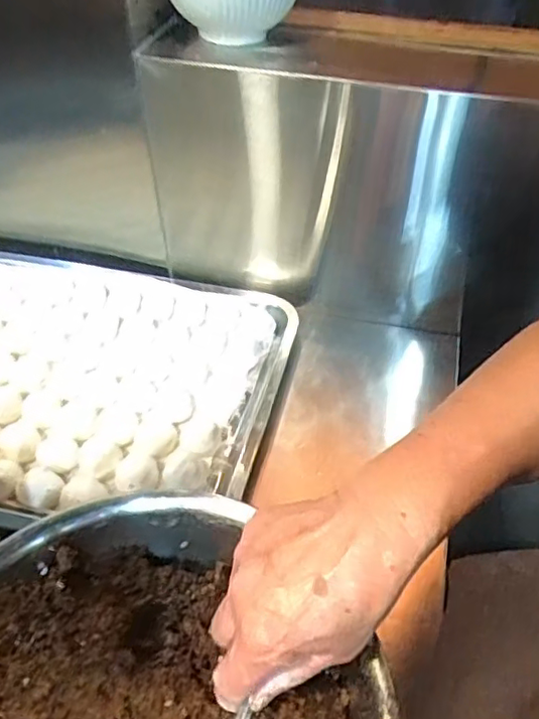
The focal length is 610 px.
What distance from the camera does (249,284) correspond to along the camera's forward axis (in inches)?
26.18

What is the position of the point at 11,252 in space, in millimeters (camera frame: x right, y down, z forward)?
(-290, -121, 700)

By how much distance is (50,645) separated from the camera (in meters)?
0.338

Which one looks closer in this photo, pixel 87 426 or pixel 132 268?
pixel 87 426

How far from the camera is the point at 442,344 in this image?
621mm

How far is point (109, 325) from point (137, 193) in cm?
19.6

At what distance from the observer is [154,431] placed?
20.83 inches

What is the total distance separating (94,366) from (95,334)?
0.051 m

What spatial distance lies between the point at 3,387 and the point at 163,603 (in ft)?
0.942

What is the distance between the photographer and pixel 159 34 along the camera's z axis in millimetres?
511

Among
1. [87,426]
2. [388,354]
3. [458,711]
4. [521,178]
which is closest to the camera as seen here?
[458,711]

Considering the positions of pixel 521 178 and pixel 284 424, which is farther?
pixel 284 424

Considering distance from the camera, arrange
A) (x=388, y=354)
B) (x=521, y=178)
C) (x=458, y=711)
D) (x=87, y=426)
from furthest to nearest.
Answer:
(x=388, y=354) → (x=87, y=426) → (x=521, y=178) → (x=458, y=711)

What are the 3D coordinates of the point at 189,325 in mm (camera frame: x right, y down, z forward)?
(-80, -34, 622)

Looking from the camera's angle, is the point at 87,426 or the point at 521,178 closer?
the point at 521,178

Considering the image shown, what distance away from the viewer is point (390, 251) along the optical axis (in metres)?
0.582

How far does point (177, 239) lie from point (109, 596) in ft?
1.271

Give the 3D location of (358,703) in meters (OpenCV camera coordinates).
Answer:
(0.050, 0.193, 0.345)

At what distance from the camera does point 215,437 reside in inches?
20.03

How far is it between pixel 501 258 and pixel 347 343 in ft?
0.566

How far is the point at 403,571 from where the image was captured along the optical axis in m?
0.263

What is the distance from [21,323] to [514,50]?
1.742ft

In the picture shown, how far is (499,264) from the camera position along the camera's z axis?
55.5 centimetres
